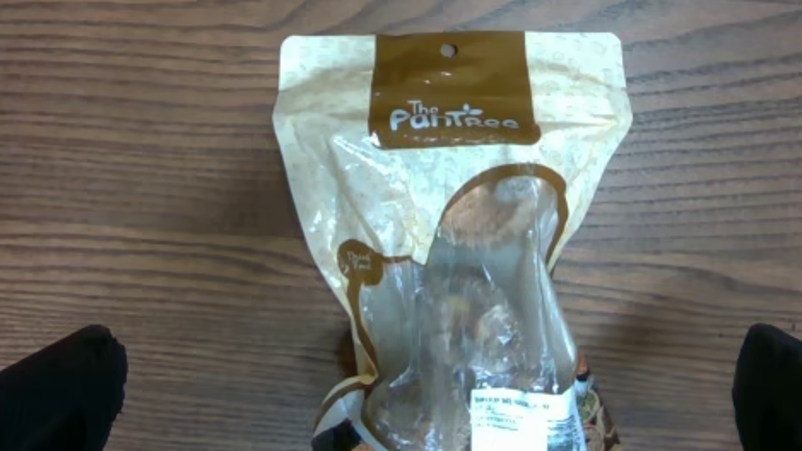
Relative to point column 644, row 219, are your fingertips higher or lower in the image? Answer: Lower.
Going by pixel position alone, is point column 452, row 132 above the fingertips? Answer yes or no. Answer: Yes.
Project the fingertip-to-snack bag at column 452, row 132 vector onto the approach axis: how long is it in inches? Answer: 5.5 in.
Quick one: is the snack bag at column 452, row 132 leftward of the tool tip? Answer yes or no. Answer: No.
